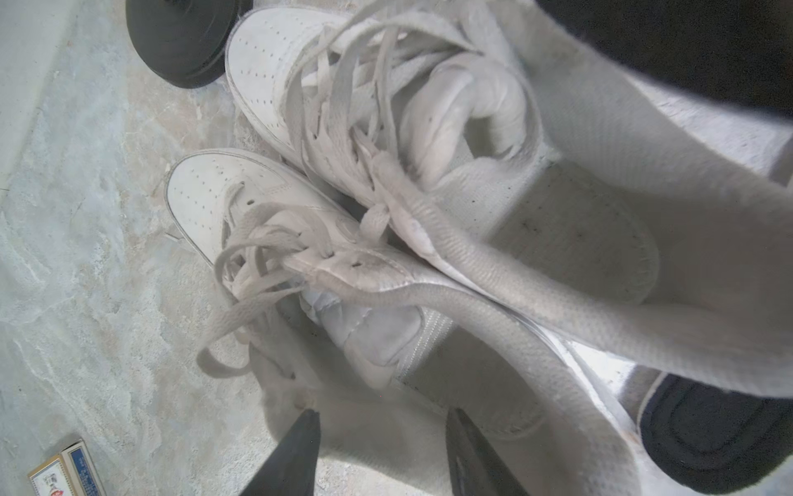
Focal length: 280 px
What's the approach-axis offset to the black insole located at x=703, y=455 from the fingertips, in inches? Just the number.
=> 1
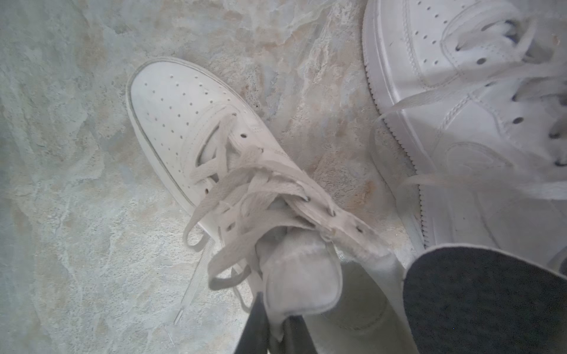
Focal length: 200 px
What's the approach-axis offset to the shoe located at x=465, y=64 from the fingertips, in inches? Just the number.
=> 3
